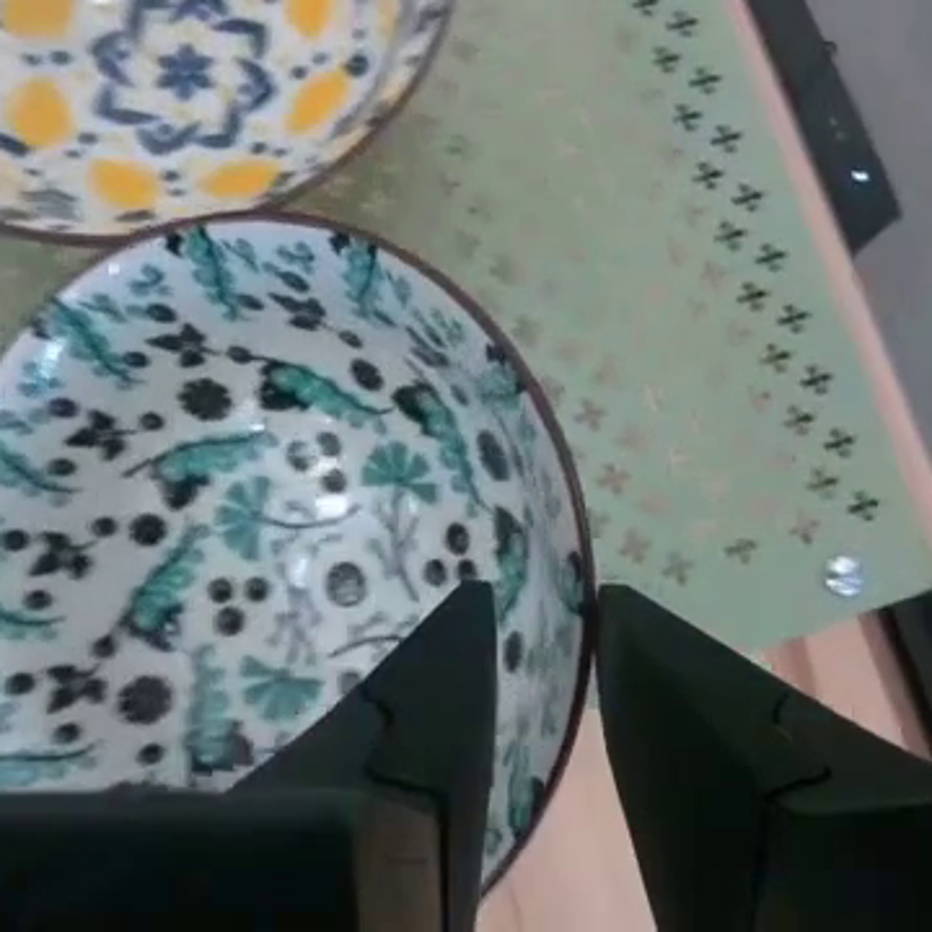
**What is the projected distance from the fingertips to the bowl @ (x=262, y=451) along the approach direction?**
73 millimetres.

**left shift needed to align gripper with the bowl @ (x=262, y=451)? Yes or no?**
Yes.

